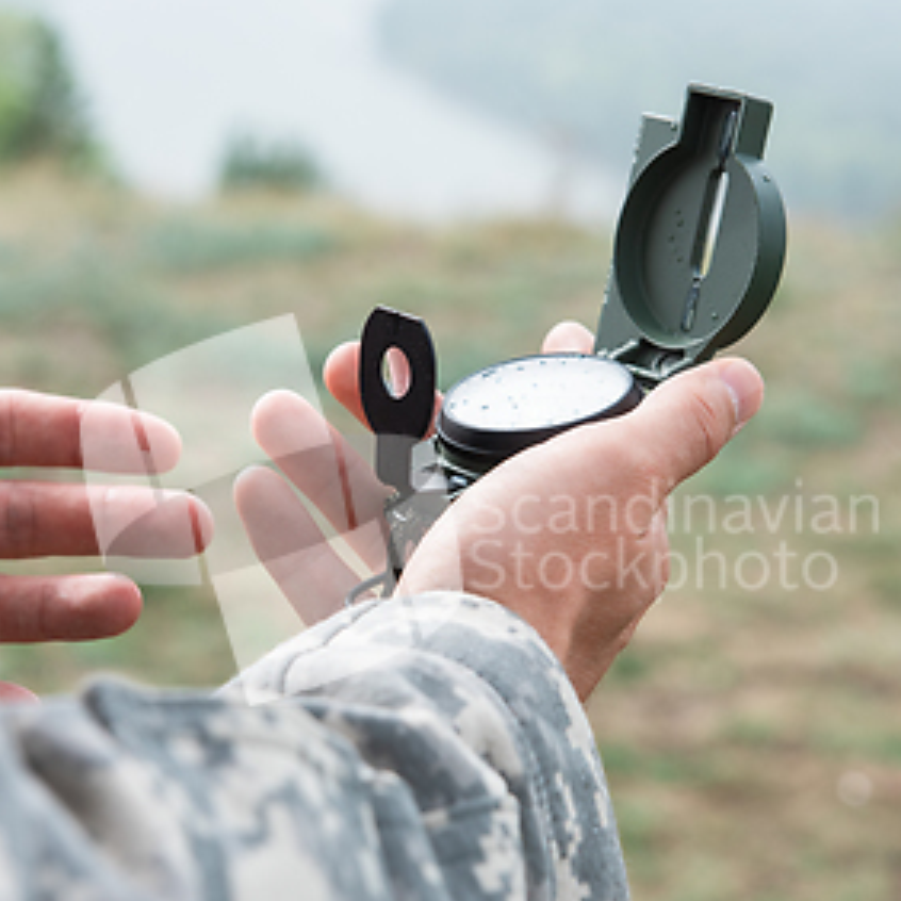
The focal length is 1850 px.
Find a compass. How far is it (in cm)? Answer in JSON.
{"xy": [640, 333], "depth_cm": 45.1}
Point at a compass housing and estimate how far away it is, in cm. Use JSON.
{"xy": [528, 407], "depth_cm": 41.8}
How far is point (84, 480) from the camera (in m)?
0.429
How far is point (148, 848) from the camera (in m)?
0.249
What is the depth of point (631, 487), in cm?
39.0
